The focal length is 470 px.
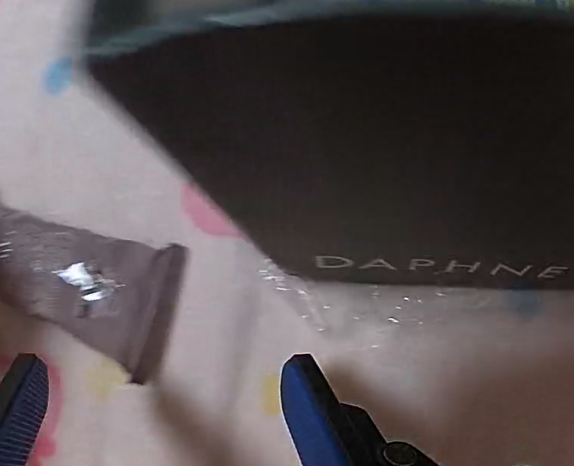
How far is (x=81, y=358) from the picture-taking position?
5.82 inches

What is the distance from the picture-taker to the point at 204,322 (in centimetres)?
14.2

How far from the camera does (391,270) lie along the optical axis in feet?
0.40

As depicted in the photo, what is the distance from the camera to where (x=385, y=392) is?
0.13m

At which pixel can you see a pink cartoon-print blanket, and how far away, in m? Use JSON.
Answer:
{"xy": [33, 86], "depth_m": 0.168}

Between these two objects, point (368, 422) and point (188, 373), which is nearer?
point (368, 422)

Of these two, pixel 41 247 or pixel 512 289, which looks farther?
pixel 41 247

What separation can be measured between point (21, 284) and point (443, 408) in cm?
15.3

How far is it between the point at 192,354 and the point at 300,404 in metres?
0.05

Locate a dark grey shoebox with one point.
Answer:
(458,145)

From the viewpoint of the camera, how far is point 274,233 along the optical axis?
0.10 metres

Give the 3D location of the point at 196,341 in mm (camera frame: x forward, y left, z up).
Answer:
(142, 28, -34)

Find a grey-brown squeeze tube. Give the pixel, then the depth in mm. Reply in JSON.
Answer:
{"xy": [56, 268], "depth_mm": 153}

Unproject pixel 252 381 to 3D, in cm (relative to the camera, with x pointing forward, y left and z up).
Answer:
(13.8, 0.9, -4.5)

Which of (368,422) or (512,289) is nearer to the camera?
(368,422)

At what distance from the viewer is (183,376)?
141mm

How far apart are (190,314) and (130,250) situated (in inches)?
1.17

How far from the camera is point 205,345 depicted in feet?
0.46

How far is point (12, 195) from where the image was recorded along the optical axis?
0.16 metres

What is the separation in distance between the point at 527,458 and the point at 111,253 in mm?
153
